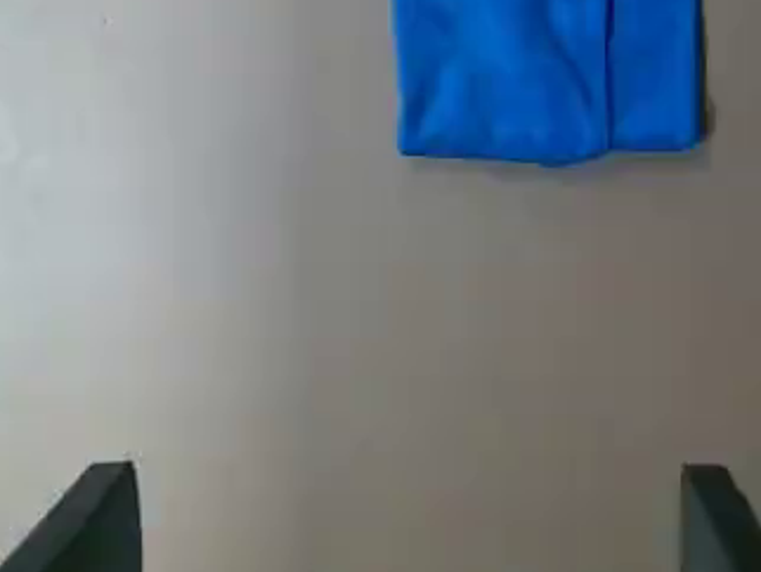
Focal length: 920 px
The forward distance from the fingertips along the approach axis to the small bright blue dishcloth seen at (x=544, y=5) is 14.2 inches.
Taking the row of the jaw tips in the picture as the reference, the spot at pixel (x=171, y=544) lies below it.
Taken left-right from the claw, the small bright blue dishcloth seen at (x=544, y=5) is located 2.0 inches right.
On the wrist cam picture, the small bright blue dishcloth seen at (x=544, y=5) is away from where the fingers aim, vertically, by 3.7 inches up.
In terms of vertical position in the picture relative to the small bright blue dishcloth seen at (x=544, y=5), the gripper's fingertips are further down.
